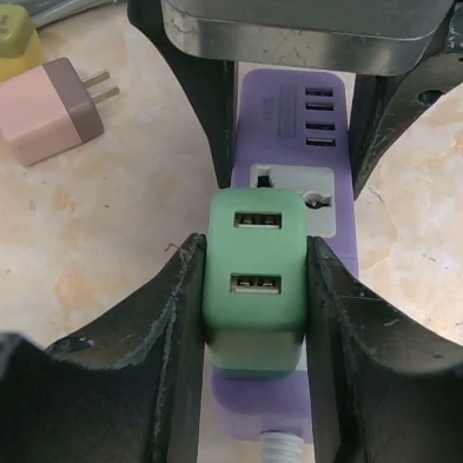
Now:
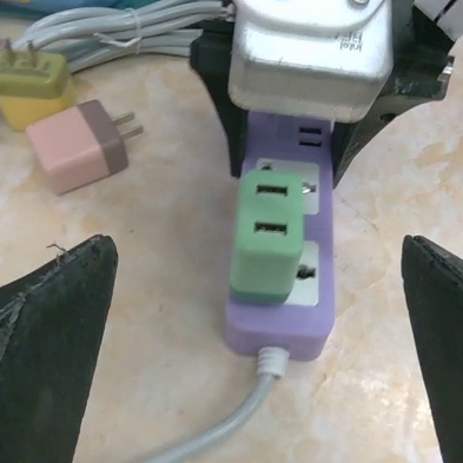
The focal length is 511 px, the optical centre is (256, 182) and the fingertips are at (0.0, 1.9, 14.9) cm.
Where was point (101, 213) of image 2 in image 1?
[74, 187]
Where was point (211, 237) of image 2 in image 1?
[197, 211]
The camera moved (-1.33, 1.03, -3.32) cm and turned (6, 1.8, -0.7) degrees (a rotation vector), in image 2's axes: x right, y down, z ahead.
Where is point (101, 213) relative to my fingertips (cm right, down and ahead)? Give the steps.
Match in image 1: (74, 187)
Lens distortion: small
Without the rotation = (74, 187) rotated by (-6, -1.8, 0.7) degrees = (54, 239)
Shift in x = 54 − 101 = -47 px
Pixels from centre = 54 − 256 = -202 px
Depth = (focal length × move right − pixels from centre × move ahead) ÷ shift = (511 × (-1.33) − (-202) × (-3.32)) ÷ (-47) = (-679.63 − 670.64) ÷ (-47) = -1350.27 ÷ (-47) = 28.7 cm
Right of the camera = (x − centre x) × depth ÷ focal length = (101 − 256) × 28.7 ÷ 511 = -8.7 cm
Down from the camera = (y − centre y) × depth ÷ focal length = (213 − 182) × 28.7 ÷ 511 = 1.7 cm
Offset = (right, down, depth) − fingertips = (-8.7, 1.7, 28.7) − (0.0, 1.9, 14.9) = (-8.7, -0.2, 13.8) cm
Between the fingers? no
